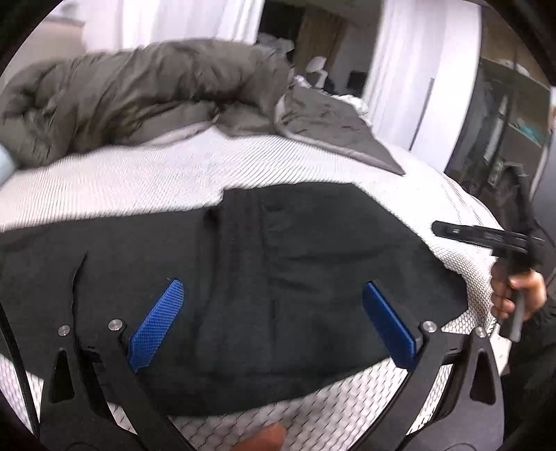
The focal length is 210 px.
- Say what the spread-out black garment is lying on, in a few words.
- A white textured bed cover
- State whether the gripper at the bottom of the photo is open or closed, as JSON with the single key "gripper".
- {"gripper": "open"}
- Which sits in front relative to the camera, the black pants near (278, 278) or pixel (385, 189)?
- The black pants near (278, 278)
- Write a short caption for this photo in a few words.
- Gripper reaching over dark clothing on a bed
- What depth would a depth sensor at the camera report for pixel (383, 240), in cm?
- Roughly 29.0 cm
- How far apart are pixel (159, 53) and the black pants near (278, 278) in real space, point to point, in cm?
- Roughly 74.3 cm
